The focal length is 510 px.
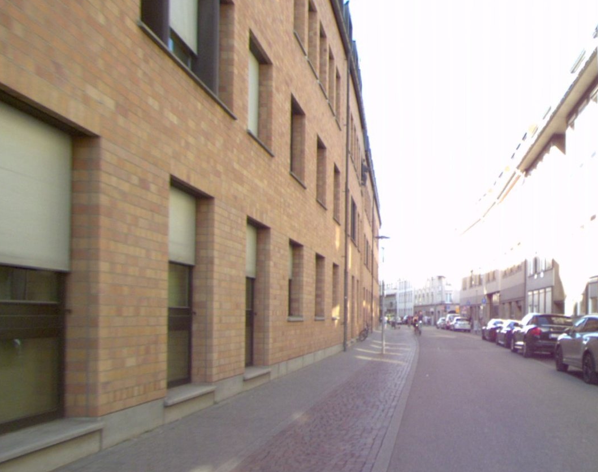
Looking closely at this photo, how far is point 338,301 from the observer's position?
20903mm

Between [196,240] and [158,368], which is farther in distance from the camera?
[196,240]

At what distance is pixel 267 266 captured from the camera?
12409 millimetres

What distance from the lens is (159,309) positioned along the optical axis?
7.85m

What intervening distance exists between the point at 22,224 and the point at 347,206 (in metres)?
16.7

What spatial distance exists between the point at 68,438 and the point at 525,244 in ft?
106

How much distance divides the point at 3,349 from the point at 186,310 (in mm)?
3603

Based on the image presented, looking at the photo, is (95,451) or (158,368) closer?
(95,451)

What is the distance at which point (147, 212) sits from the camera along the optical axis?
7.62m

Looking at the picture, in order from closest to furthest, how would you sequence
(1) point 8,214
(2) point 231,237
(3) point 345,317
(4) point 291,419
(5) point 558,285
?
(1) point 8,214, (4) point 291,419, (2) point 231,237, (3) point 345,317, (5) point 558,285

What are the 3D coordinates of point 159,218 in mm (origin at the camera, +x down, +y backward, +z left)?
(-173, -7981, 1723)

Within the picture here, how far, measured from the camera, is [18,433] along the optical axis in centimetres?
623

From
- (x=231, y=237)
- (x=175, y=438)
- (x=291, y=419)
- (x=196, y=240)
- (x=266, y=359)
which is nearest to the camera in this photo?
(x=175, y=438)

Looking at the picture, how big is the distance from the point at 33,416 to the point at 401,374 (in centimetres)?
927

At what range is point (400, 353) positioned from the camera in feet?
67.9

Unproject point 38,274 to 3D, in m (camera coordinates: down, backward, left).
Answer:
(0.47, -6.33, 2.50)

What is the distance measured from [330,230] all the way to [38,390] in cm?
1349

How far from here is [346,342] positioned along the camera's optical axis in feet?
69.9

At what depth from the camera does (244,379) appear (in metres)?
10.8

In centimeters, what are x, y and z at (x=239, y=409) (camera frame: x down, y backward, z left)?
(309, -950, 96)

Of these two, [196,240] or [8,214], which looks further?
[196,240]

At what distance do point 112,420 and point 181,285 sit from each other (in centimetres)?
315

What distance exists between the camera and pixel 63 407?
6467 mm
